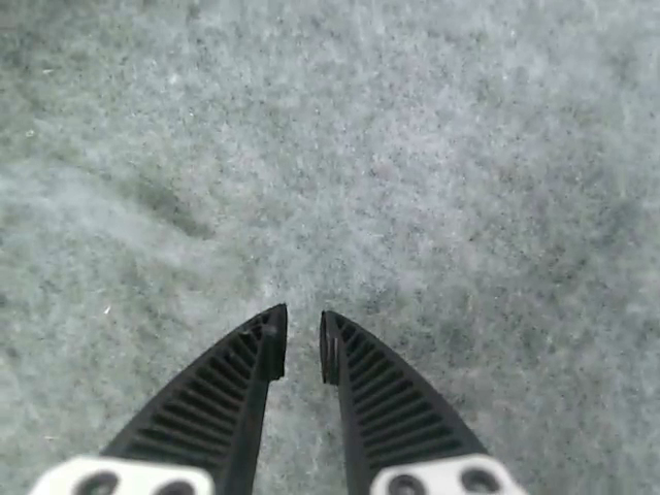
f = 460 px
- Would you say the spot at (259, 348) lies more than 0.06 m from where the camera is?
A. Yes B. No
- A
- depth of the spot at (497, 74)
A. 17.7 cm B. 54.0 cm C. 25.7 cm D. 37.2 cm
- A
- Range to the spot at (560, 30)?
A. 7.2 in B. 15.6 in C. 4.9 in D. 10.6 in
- A
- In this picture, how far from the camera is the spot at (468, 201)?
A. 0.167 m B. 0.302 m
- A
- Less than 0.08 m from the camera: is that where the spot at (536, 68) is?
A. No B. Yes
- A
